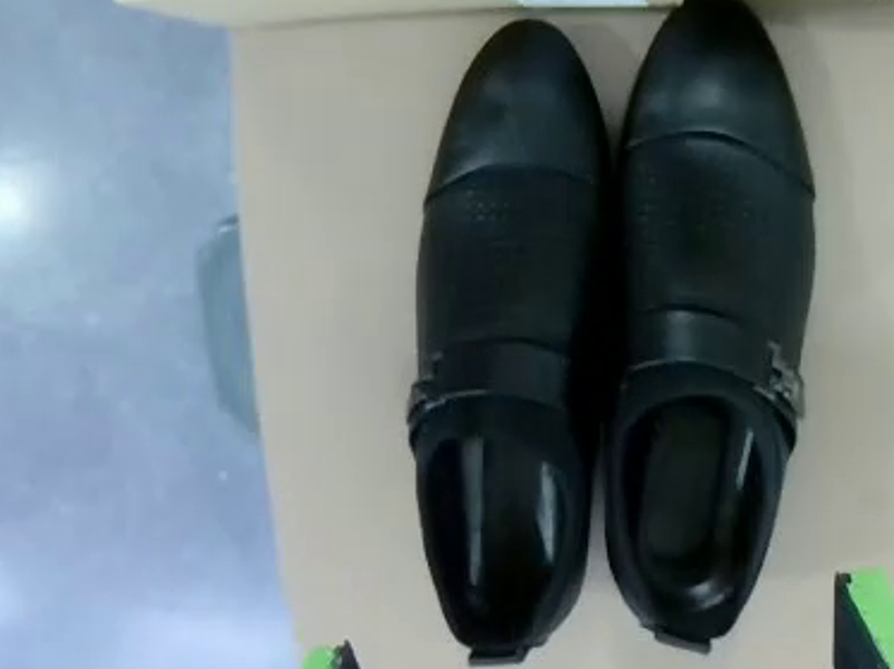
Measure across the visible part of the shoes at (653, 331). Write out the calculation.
Actual size ~ 16.1 cm
Edges: (420, 319), (802, 340)
Size in the image = sqrt((802 - 420)**2 + (340 - 319)**2) = 383 px
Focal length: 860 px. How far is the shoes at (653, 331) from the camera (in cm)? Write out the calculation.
Distance from the camera = focal length * actual size / size in the image = 860 * 16.1 / 383 = 36.2 cm
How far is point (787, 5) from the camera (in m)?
0.358
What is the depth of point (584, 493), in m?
0.343
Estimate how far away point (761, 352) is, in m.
0.324
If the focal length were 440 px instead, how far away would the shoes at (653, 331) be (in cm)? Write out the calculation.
Distance from the camera = focal length * actual size / size in the image = 440 * 16.1 / 383 = 18.5 cm
